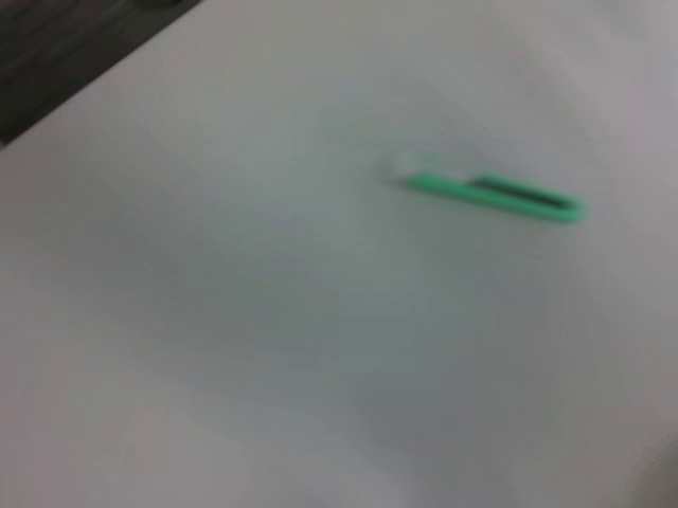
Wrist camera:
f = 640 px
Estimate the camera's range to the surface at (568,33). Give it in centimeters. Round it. 44 cm
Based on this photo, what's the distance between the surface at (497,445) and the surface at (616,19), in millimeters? 325 mm
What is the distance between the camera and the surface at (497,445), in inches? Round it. 12 in
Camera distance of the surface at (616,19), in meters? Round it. 0.46 m
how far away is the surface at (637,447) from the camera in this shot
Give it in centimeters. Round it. 35 cm
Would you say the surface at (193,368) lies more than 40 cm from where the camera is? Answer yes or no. no
